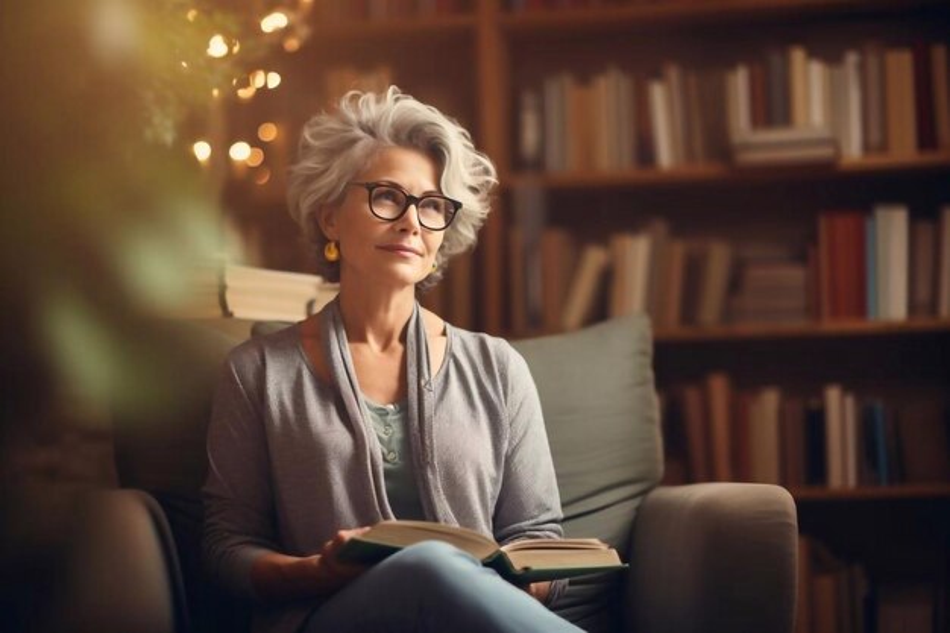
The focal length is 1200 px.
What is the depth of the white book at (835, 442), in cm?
316.4
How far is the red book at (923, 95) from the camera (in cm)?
316.0
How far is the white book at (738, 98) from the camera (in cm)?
322.9
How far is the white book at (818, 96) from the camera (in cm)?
318.6
